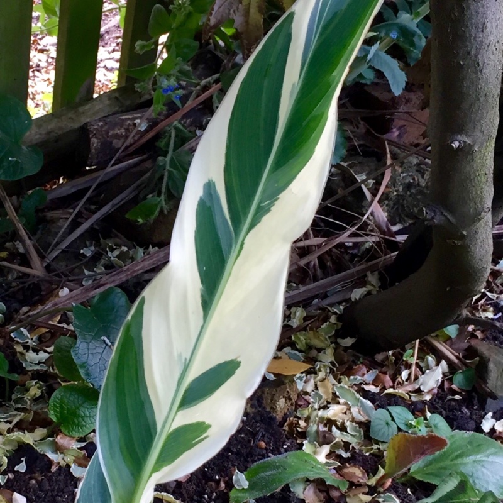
What is the true 3D distance from the reddish leaf at column 410, row 451 to the broad green leaf at column 98, row 333, in meters? 0.351 m
Which is the more distant of the broad green leaf at column 98, row 333 and point column 205, row 90? point column 205, row 90
Find the distance between the twig at column 100, row 177 and the brown dead leaf at column 287, row 366. Answer in meters. 0.400 m
distance from camera to point column 400, row 5, in meters? 1.030 m
Seen from the camera, which is farther off, the brown dead leaf at column 287, row 366 or the reddish leaf at column 410, row 451? the brown dead leaf
Estimate, in the real 3D scene, the distance from point column 380, row 302 to point column 205, row 90. Answer in meters. 0.439 m
